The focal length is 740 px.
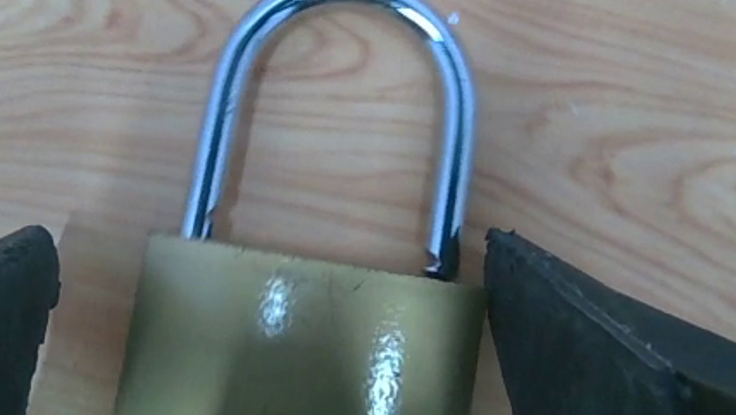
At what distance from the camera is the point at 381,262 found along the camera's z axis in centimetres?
15.5

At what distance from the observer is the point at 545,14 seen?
0.160m

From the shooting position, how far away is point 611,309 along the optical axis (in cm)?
10.3

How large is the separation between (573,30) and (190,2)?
0.083 m

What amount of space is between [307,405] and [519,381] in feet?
0.124

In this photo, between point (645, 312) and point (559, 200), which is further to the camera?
point (559, 200)

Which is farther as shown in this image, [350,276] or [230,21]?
[230,21]

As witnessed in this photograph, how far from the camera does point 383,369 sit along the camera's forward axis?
0.138 meters

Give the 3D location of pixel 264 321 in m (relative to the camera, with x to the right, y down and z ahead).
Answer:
(-0.019, 0.021, 0.137)

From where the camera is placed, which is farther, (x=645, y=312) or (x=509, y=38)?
(x=509, y=38)

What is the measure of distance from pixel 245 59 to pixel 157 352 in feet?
0.207

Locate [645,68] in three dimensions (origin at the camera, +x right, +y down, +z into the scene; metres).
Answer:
(0.058, -0.030, 0.160)

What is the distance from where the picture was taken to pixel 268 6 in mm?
156

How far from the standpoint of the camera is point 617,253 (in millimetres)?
157

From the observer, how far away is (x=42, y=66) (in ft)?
0.512

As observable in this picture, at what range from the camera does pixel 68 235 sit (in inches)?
6.05

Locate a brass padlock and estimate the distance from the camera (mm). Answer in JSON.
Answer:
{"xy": [302, 395], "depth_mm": 136}
